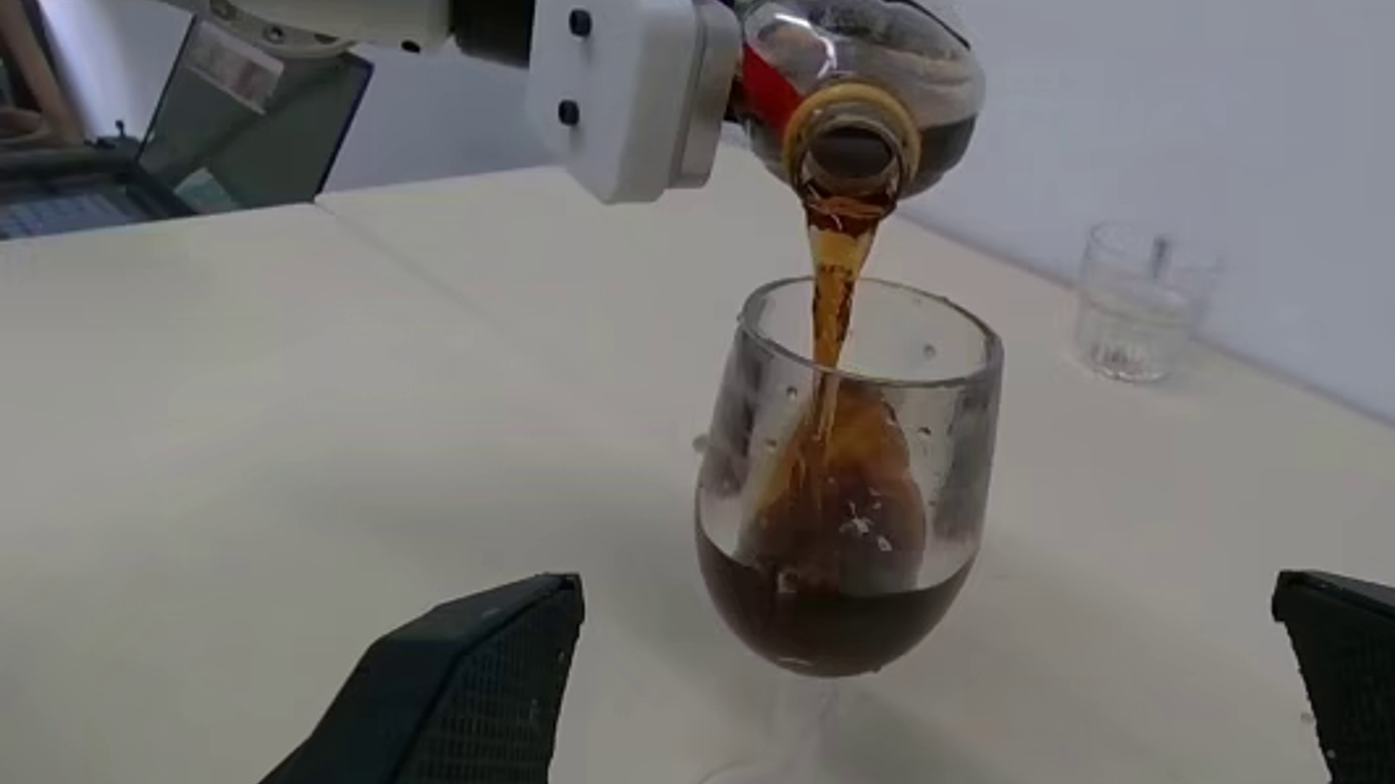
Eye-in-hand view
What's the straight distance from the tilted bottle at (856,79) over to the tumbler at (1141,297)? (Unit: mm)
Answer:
403 millimeters.
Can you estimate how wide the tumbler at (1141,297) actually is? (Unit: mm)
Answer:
73 millimeters.
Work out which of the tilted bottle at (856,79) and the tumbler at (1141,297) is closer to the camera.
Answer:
The tilted bottle.
